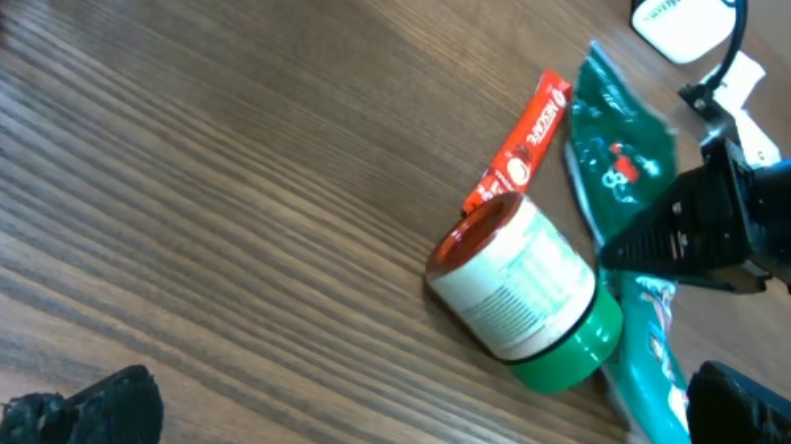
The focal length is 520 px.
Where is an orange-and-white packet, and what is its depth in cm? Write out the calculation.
Pixel: (511, 169)
Endpoints: (506, 140), (540, 160)
Apparent size = sqrt((540 - 506)**2 + (160 - 140)**2) = 39 px
Actual size ~ 2.6 cm
Depth = focal length * actual size / apparent size = 520 * 2.6 / 39 = 34.7 cm
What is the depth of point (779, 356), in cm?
45.1
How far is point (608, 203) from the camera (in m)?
0.358
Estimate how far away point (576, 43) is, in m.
0.431
